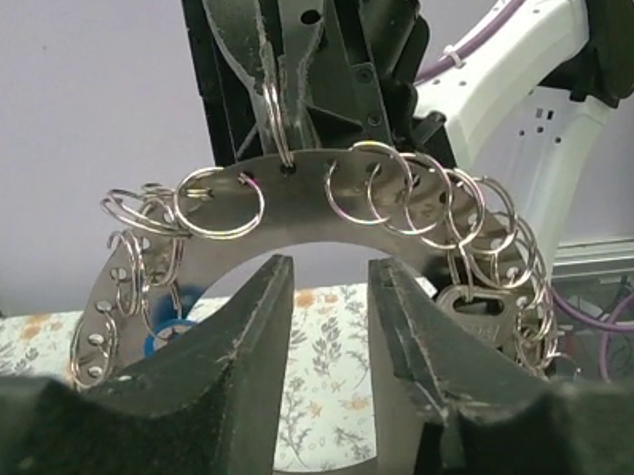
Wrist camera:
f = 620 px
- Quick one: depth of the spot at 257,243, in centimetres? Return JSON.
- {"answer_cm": 17.3}
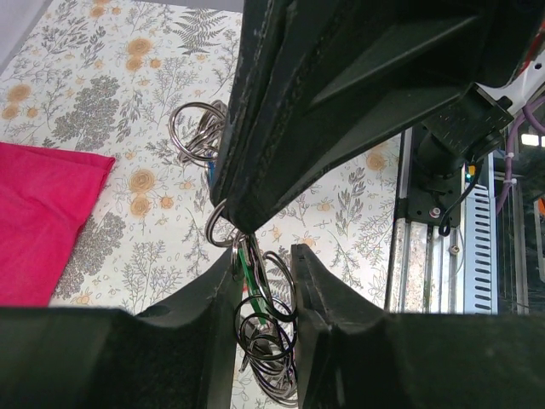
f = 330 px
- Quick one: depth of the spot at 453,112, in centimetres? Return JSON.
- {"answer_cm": 35.8}
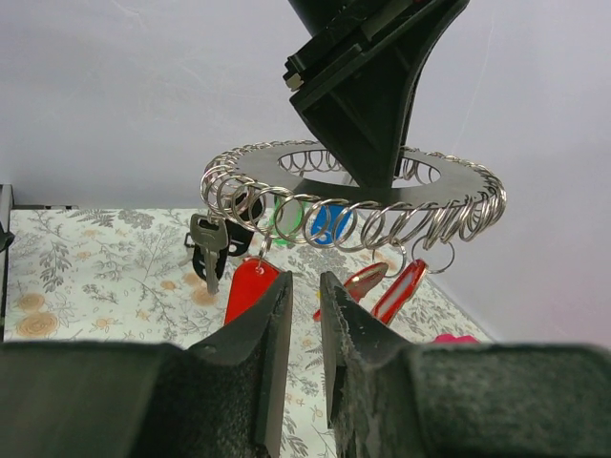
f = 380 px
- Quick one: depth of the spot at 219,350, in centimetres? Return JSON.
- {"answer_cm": 7.4}
